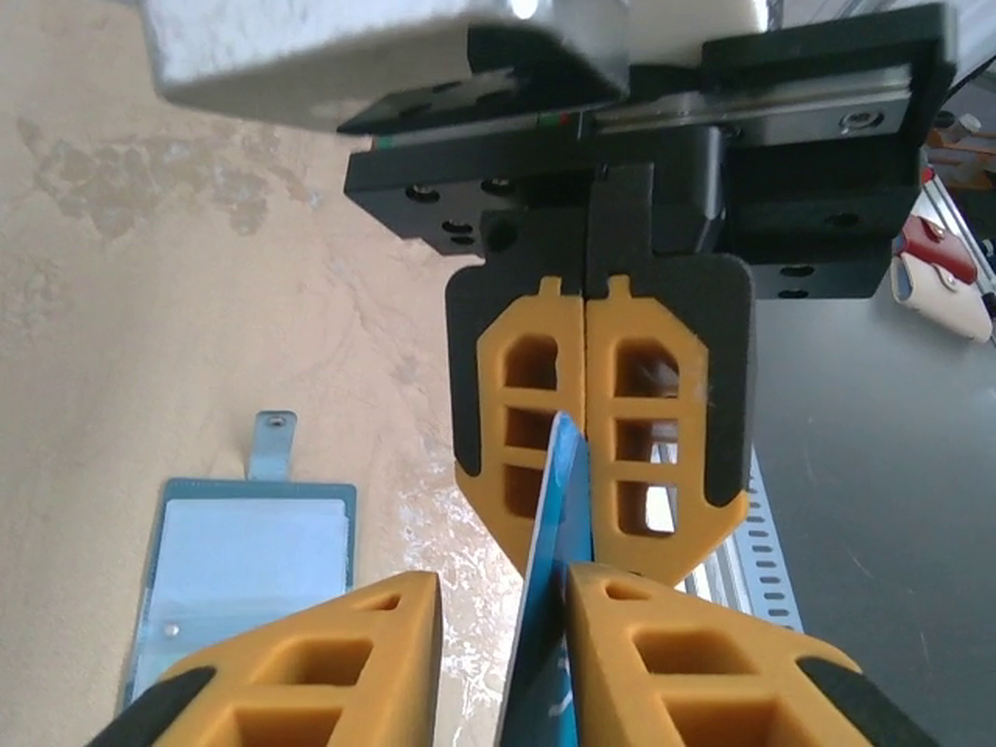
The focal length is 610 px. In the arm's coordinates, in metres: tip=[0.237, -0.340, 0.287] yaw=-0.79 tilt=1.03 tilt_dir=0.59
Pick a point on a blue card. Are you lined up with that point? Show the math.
Blue card: at (537, 707)
Spot straight below the gripper: (497, 590)
Gap right in the picture: about 0.004 m
Gap up in the picture: about -0.016 m
Picture right, in the arm's axes = (cos(yaw), sin(yaw)) = (cos(-0.79), sin(-0.79)) = (0.704, -0.710)
Picture up, in the arm's axes = (-sin(yaw), cos(yaw)) = (0.710, 0.704)
Move = gap right * picture right + gap up * picture up = 0.004 * (0.704, -0.710) + (-0.016) * (0.710, 0.704) = (-0.009, -0.014) m
New position = tip + move = (0.237, -0.340) + (-0.009, -0.014) = (0.228, -0.354) m
Distance to move = sqrt((-0.009)^2 + (-0.014)^2) = 0.017 m
Lined up (within 0.02 m)? 0.017 < 0.02, so yes
